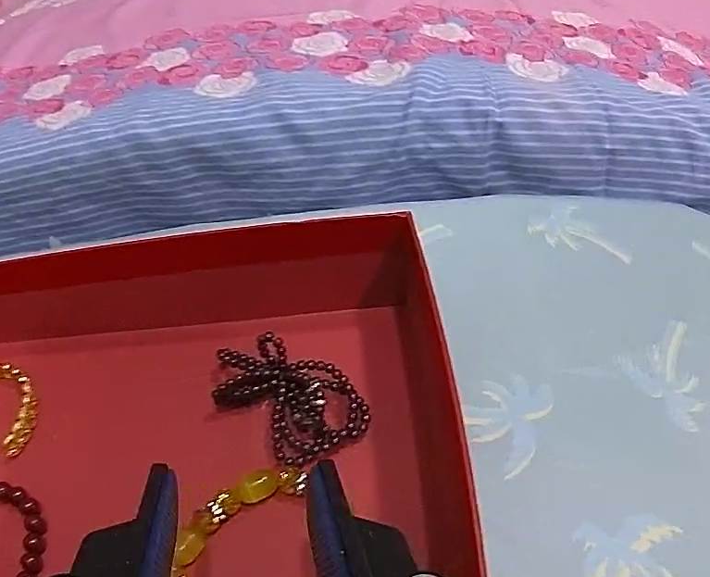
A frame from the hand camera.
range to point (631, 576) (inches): 6.2
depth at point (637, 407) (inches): 7.9
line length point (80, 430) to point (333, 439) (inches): 4.0
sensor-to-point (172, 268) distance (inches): 8.4
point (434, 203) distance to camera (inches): 11.4
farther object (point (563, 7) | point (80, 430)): point (563, 7)
